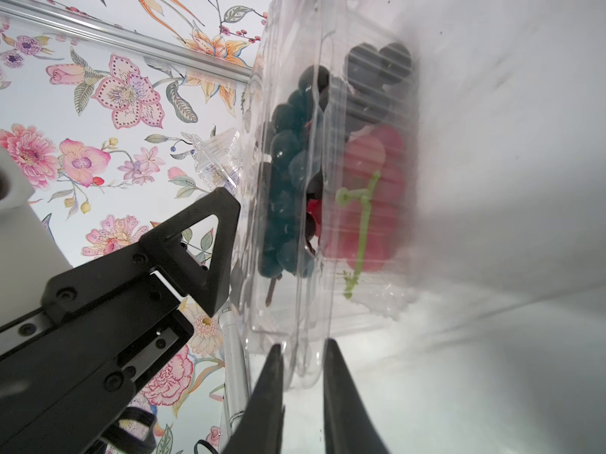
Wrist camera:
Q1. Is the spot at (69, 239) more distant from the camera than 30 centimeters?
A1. Yes

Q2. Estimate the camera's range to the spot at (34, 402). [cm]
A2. 9.8 centimeters

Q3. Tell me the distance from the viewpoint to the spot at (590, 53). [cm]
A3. 6.8 centimeters

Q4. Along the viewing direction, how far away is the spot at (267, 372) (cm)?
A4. 8.0 centimeters

